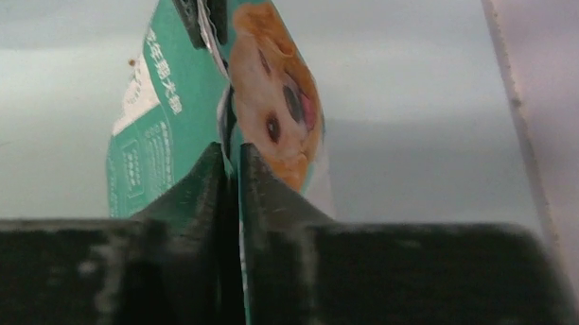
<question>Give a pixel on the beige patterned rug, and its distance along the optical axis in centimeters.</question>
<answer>I don't see any beige patterned rug in this image.</answer>
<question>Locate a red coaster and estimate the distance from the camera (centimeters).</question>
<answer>I can't answer that: there isn't a red coaster in the photo.</answer>
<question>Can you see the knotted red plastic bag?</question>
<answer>No.</answer>
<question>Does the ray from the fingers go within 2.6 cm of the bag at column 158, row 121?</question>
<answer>No.</answer>
